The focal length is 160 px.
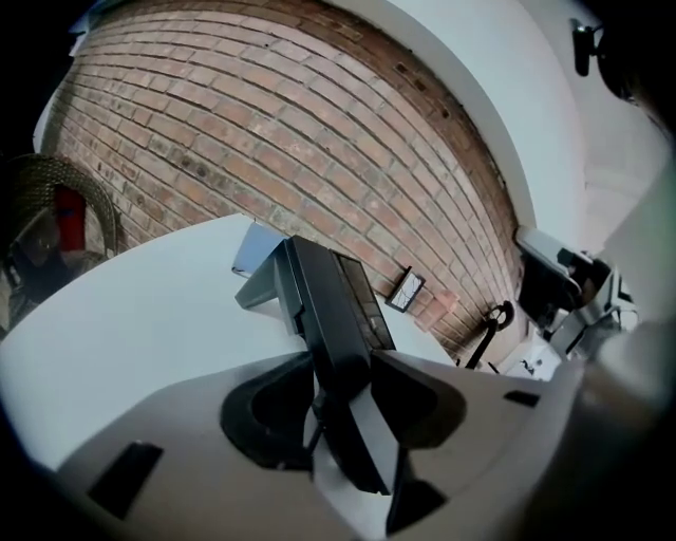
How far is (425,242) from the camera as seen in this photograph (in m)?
0.50

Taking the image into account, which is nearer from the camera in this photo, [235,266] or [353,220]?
[235,266]

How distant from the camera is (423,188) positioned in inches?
16.53

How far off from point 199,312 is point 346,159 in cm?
43.2

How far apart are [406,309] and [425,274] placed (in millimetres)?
148

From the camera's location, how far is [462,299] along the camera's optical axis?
0.66 m

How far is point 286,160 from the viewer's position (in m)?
0.34

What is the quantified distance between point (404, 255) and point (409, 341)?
271mm

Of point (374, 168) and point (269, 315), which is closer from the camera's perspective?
point (269, 315)

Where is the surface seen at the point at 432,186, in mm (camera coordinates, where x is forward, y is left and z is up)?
(421, -286, 262)

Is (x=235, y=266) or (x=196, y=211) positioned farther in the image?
(x=196, y=211)

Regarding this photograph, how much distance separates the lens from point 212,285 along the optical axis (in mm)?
141

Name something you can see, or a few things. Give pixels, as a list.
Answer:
- handset [323, 308]

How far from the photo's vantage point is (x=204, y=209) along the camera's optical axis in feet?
1.12

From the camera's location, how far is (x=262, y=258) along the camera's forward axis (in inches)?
9.47

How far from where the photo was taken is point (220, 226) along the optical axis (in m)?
0.24

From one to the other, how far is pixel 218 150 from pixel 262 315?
0.44 m

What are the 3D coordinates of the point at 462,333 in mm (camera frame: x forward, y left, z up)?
(791, -739, -383)
